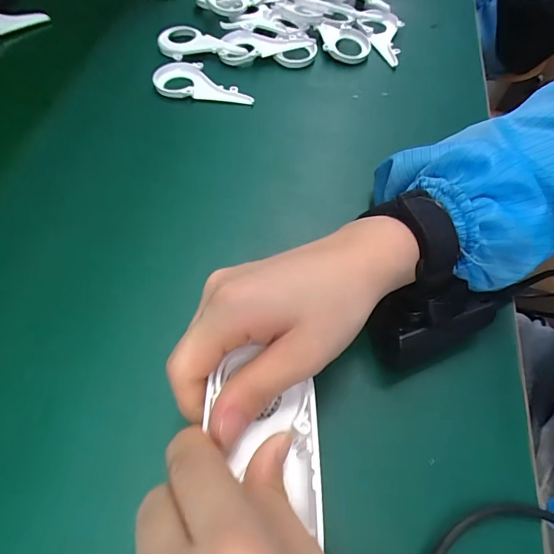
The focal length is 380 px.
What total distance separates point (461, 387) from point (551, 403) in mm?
162

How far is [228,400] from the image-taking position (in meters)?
0.160

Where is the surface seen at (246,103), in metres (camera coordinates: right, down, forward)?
(-0.028, -0.159, 0.349)

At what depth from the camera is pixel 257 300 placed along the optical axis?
0.162 metres

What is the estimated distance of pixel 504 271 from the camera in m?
0.212

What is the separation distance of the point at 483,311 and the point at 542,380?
182mm

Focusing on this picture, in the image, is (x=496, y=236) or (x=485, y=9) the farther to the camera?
(x=485, y=9)

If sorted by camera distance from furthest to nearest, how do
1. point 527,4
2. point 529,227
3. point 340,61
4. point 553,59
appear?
point 553,59
point 527,4
point 340,61
point 529,227

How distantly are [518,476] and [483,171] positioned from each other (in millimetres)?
167

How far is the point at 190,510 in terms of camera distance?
0.118 m

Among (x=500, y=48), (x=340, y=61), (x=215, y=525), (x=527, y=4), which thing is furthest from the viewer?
(x=500, y=48)

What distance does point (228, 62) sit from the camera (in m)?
0.367

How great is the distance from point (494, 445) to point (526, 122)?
0.203m

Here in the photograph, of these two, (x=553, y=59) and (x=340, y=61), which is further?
(x=553, y=59)

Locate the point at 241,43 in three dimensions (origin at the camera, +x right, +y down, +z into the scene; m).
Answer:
(-0.035, -0.227, 0.371)

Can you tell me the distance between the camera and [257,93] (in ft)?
1.156

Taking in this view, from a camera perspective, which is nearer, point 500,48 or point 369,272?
point 369,272

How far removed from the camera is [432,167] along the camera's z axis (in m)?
0.224

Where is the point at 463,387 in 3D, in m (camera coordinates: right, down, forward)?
(0.112, 0.066, 0.229)

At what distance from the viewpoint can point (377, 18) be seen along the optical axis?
42.0 cm

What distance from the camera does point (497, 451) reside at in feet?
0.703

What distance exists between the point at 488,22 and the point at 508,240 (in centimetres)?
85.3

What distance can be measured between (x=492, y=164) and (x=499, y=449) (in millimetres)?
158
